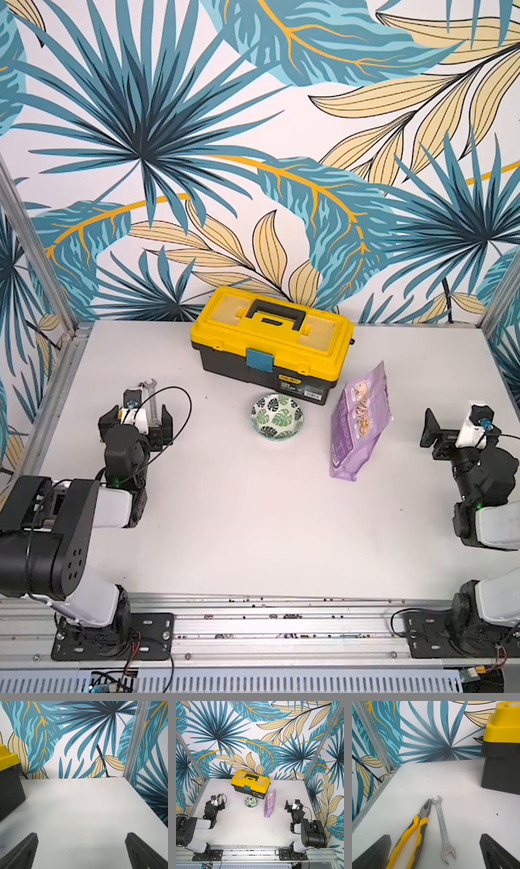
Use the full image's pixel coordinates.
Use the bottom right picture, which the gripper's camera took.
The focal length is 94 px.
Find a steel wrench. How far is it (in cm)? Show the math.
Position in the image: (441, 821)
Edge pixels: (435, 800), (448, 853)
Size in the image = √((448 - 435)² + (853 - 800)²) = 55 px
Physical size ≈ 12.1 cm
Distance = focal length · physical size / size in the image = 94 · 12.1 / 55 = 20.7 cm
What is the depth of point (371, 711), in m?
0.36
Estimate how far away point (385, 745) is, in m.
0.43
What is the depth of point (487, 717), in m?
0.34
